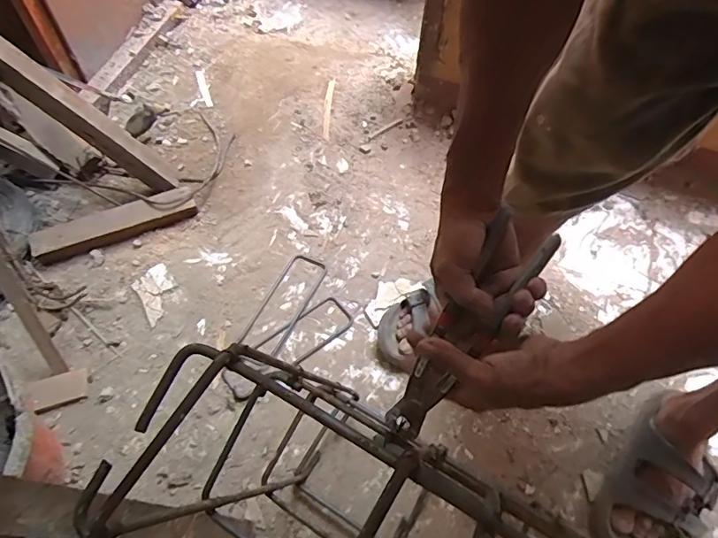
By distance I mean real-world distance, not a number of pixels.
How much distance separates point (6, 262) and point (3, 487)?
633mm

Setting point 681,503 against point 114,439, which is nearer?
point 681,503

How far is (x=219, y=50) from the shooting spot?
1.378m

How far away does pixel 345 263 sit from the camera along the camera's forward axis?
98.3 centimetres

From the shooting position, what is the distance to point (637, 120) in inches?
19.43

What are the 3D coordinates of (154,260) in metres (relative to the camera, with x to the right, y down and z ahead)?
(-0.405, -0.017, 0.977)

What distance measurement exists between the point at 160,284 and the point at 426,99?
0.744m

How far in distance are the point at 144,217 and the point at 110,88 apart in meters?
0.436

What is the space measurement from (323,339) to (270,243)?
24.3cm

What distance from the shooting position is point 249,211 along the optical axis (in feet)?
3.459

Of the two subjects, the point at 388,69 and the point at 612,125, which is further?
the point at 388,69

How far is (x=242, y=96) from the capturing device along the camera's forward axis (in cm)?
126.4

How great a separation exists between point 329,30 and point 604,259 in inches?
41.17

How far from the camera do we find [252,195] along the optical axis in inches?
42.34

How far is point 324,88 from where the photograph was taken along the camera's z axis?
4.213ft

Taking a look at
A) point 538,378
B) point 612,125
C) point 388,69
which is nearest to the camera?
point 538,378

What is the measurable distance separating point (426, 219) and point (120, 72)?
88.0 centimetres

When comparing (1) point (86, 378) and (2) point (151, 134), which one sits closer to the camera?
(1) point (86, 378)

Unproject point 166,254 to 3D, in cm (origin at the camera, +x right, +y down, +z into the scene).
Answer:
(-38.3, -2.9, 98.3)

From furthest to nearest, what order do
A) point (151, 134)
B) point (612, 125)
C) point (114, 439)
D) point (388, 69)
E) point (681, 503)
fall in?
point (388, 69) > point (151, 134) > point (114, 439) > point (681, 503) > point (612, 125)

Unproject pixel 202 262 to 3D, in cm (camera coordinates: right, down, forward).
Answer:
(-31.0, -1.3, 98.0)

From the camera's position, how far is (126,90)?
4.071 ft

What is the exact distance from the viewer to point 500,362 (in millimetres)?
404
